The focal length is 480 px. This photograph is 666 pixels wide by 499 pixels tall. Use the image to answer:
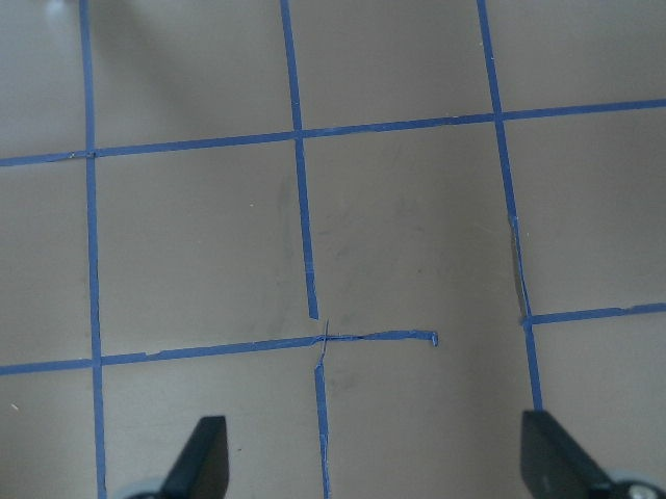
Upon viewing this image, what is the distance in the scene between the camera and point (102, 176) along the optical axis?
0.556m

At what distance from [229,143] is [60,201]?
20.3cm

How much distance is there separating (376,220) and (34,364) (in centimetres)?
41.2

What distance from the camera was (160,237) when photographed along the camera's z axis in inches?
21.61

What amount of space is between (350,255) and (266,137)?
0.168 m

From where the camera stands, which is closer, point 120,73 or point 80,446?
point 80,446

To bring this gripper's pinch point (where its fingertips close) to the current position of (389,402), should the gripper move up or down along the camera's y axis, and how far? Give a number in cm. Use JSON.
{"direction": "down", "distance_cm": 10.9}

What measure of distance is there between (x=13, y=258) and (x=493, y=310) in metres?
0.546

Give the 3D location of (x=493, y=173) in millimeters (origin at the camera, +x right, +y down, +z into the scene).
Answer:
(184, -91, 559)

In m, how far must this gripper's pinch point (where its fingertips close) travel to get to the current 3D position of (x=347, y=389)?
0.384

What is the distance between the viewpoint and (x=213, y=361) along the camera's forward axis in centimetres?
53.5

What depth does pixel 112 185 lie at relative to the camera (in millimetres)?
555

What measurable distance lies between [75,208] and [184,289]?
0.518ft

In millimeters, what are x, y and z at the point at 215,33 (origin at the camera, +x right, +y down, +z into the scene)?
(-141, -260, 575)

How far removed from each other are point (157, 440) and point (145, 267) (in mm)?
190

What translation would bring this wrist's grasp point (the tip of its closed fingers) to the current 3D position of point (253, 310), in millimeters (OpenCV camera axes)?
(-103, 9, 381)

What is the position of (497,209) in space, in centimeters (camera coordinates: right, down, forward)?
(18.8, -4.8, 55.5)

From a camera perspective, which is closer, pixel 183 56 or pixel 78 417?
pixel 78 417

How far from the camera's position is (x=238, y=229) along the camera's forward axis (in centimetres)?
55.1

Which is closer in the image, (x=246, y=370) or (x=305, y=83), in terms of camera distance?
(x=246, y=370)

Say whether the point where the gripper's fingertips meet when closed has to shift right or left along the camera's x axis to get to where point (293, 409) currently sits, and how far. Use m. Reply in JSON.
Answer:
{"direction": "left", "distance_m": 0.056}

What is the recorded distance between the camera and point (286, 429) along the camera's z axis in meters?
0.527

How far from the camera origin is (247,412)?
529 mm

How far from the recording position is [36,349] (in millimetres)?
534

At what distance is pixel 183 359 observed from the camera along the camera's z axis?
21.04 inches
